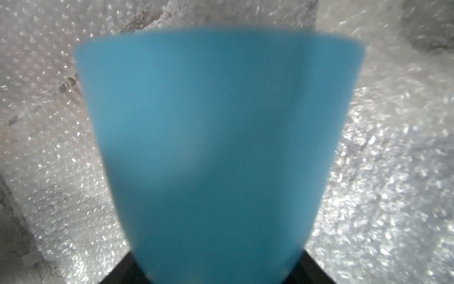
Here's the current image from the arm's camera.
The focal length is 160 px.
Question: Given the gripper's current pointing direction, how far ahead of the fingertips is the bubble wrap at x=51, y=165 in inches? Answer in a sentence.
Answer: Depth-wise, along the approach, the bubble wrap at x=51, y=165 lies in front of the fingers by 3 in.

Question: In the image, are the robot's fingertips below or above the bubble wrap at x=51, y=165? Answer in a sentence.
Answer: The robot's fingertips appear below the bubble wrap at x=51, y=165 in the image.

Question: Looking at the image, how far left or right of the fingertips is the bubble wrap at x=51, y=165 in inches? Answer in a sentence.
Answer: For the fingers to line up with the bubble wrap at x=51, y=165, the hand should shift 7 in to the left.

